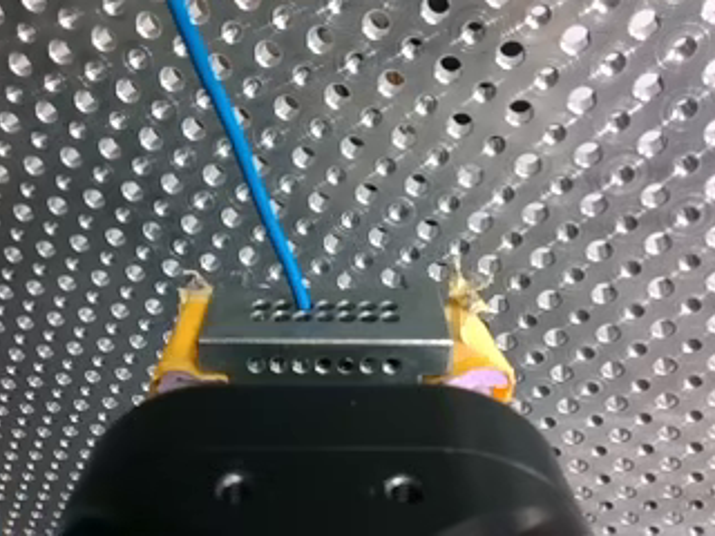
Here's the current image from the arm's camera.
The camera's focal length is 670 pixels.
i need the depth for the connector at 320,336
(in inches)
4.4 in.
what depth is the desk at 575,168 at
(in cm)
24.0 cm.
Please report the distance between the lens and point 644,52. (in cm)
21.4 cm.
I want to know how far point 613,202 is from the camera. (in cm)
24.5 cm.
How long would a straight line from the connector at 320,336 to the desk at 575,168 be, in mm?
160 mm.
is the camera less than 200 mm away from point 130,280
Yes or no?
No.
